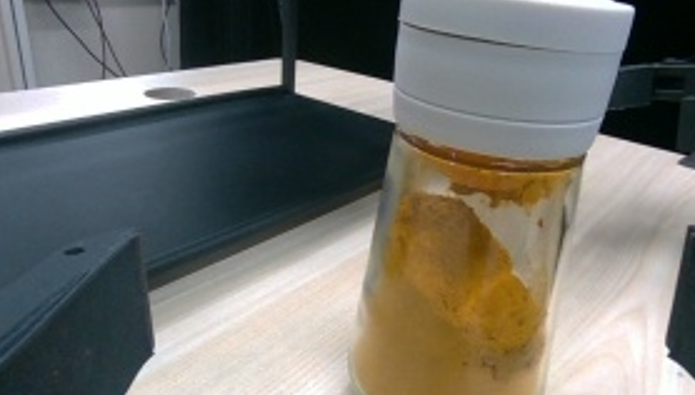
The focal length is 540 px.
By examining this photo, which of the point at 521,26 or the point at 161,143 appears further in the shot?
the point at 161,143

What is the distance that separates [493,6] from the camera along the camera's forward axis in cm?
12.1

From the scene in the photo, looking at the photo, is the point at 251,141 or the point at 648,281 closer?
the point at 648,281

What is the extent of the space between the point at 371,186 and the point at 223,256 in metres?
0.119

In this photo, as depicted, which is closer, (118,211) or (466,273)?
(466,273)

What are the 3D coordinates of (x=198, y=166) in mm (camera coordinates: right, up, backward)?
(-99, 21, -367)

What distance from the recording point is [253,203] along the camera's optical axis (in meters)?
0.323

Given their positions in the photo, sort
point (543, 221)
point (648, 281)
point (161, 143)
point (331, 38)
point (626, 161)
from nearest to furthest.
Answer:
point (543, 221) < point (648, 281) < point (161, 143) < point (626, 161) < point (331, 38)

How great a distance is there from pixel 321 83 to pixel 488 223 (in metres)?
0.517

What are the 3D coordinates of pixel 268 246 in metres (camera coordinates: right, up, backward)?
(-0.042, -0.026, -0.292)

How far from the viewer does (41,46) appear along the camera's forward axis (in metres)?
1.524

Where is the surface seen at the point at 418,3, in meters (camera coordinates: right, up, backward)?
(0.017, 0.047, -0.131)

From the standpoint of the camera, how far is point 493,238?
14.3cm

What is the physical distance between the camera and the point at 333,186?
1.148 ft

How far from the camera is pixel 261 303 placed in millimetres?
244

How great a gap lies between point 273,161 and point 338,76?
12.80 inches

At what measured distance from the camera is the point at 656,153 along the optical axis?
49.9cm

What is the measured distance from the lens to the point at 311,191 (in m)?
0.342

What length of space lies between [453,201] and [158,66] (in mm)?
1829

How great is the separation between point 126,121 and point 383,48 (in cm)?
98.9

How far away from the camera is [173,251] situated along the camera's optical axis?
258 mm

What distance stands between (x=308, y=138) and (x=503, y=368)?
11.88 inches

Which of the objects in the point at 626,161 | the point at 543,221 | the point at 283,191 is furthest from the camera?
the point at 626,161
